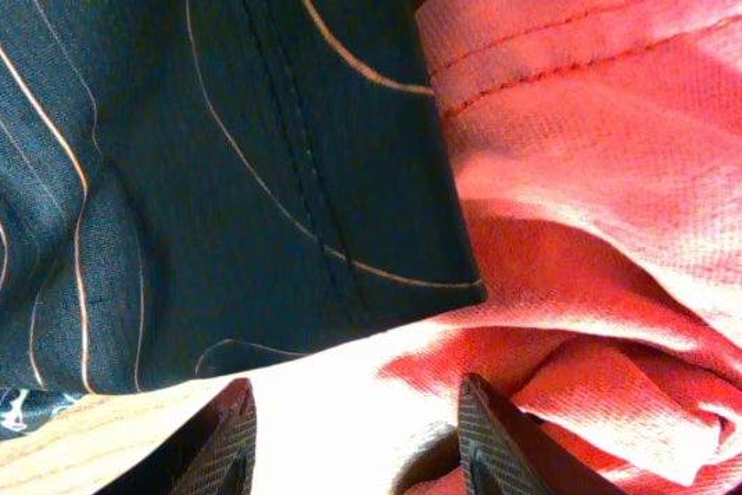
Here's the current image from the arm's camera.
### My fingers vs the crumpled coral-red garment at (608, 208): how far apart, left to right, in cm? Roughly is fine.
4 cm right.

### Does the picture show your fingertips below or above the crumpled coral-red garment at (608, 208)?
Below.

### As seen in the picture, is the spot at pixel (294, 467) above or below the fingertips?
Below.

